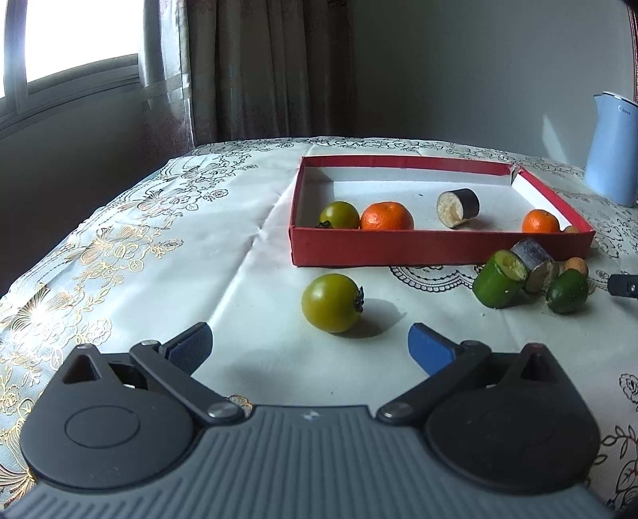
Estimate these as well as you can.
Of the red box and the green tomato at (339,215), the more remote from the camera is the red box.
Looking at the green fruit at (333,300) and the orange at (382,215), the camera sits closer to the green fruit.
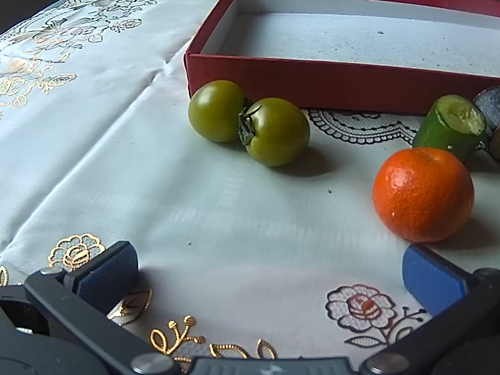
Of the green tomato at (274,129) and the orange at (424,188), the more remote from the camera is the green tomato.
